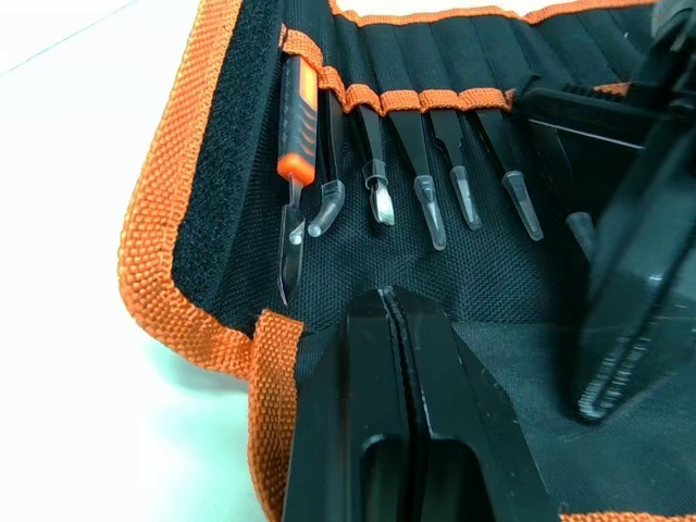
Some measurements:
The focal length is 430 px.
camera range to the tweezers near <452, 144>: 133 mm
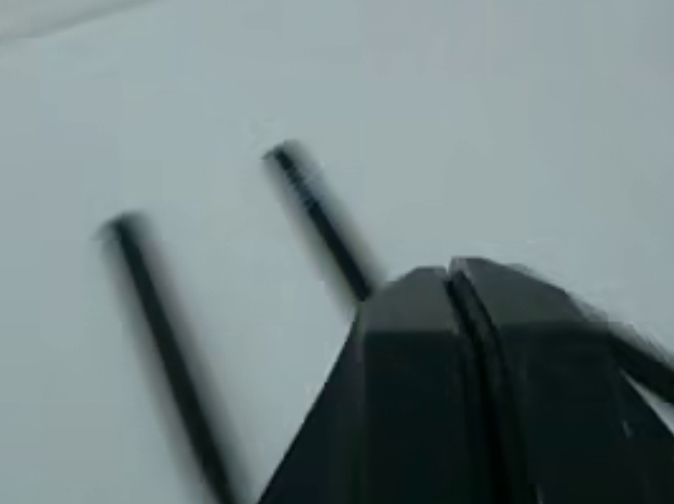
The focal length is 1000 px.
camera range to the spot at <495, 373>: 73 mm
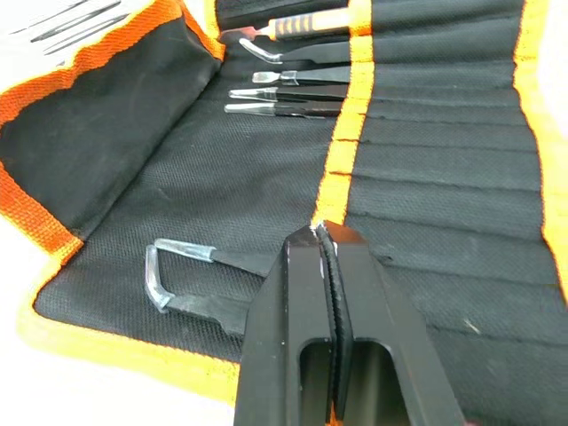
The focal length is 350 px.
camera range to the bent-tip tweezers near <201, 306>: 97 mm
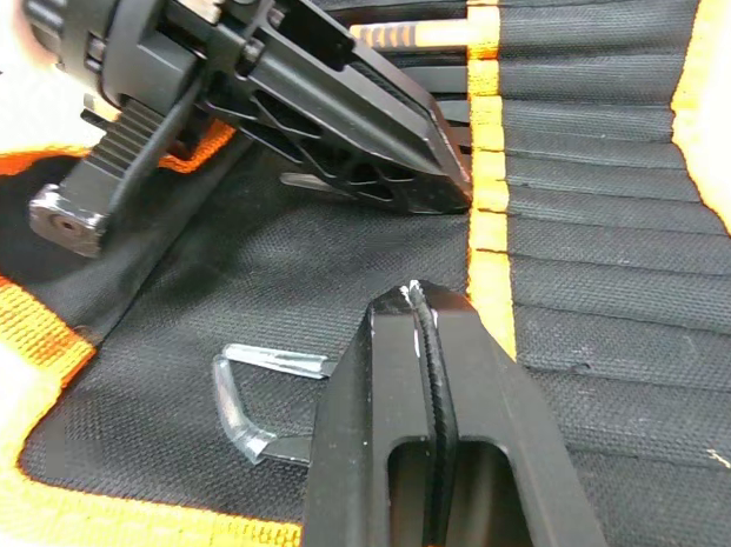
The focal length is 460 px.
camera range to the spot at <356, 73>: 109 mm
